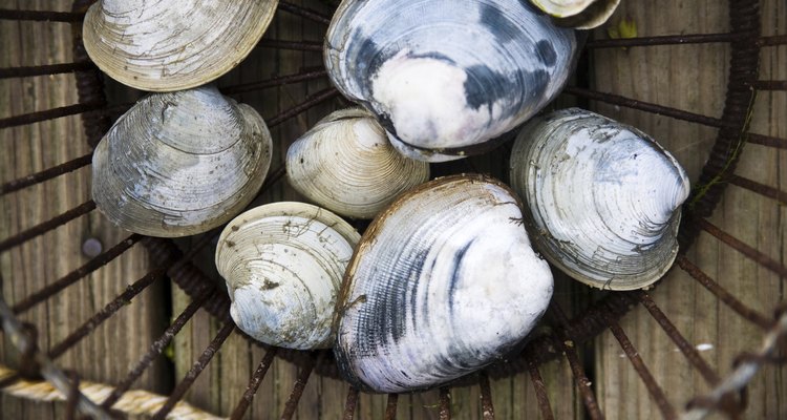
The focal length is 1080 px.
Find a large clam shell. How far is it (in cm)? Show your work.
Pixel: (439, 287)
Edges: (353, 383), (516, 198)
Span in pixels = sqrt((516 - 353)^2 + (383 - 198)^2) = 247 px
Real span ≈ 9.8 cm
Distance from the camera = focal length * real span / span in pixels = 1080 * 9.8 / 247 = 42.9 cm
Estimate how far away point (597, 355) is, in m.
0.490
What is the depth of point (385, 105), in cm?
41.7
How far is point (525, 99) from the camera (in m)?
0.423
